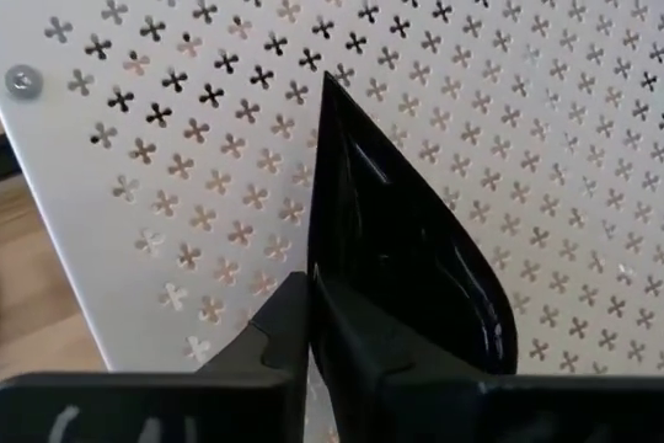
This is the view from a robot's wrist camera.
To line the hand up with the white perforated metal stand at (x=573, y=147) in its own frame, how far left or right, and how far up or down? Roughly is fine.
Right 0.08 m, then up 0.04 m

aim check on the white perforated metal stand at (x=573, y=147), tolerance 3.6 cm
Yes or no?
No

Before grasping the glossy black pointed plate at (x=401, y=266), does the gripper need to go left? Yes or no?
No

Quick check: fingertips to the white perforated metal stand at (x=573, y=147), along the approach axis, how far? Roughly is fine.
0.02 m

